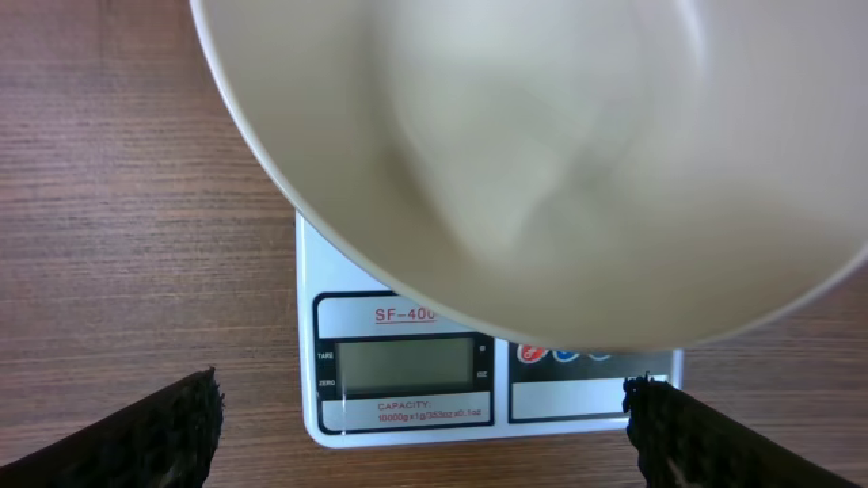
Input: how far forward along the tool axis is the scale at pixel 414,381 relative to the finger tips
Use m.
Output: roughly 0.057 m
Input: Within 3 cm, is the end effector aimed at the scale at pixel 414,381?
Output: no
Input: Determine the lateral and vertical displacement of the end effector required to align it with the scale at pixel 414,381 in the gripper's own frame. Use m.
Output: left by 0.007 m, down by 0.048 m
